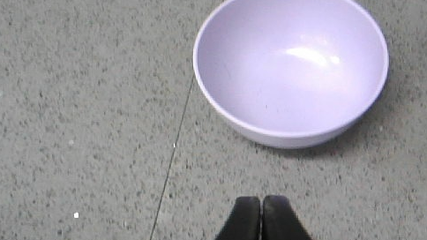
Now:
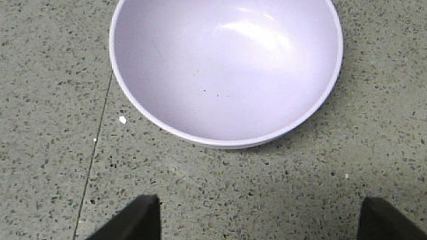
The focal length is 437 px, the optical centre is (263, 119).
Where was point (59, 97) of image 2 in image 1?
[146, 111]
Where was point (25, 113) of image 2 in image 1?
[118, 123]
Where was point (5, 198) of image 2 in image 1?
[99, 191]
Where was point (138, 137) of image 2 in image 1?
[209, 144]
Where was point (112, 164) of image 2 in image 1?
[188, 166]
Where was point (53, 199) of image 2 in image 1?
[138, 193]
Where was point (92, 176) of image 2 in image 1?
[171, 175]
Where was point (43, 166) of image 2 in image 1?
[131, 166]
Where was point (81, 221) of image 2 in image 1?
[161, 212]
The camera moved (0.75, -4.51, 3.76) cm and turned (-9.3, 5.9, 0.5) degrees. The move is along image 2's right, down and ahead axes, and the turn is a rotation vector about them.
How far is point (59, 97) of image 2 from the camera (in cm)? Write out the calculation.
Same point in image 1: (146, 111)
Lens distortion: small
Without the rotation = (146, 111) rotated by (9.3, -5.9, -0.5) degrees = (93, 39)
Parallax in y = 39 - 97 = -58 px
Pixels from centre = 39 - 119 = -80 px
Depth = (focal length × move down - pixels from centre × move ahead) / parallax = (437 × (-4.51) - (-80) × 3.76) / (-58) = (-1970.87 - (-300.8)) / (-58) = -1670.07 / (-58) = 28.8 cm
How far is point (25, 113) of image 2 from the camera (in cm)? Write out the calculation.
Same point in image 1: (118, 123)
Lens distortion: small
Without the rotation = (118, 123) rotated by (9.3, -5.9, -0.5) degrees = (64, 52)
Parallax in y = 52 - 113 = -61 px
Pixels from centre = 52 - 119 = -67 px
Depth = (focal length × move down - pixels from centre × move ahead) / parallax = (437 × (-4.51) - (-67) × 3.76) / (-61) = (-1970.87 - (-251.92)) / (-61) = -1718.95 / (-61) = 28.2 cm
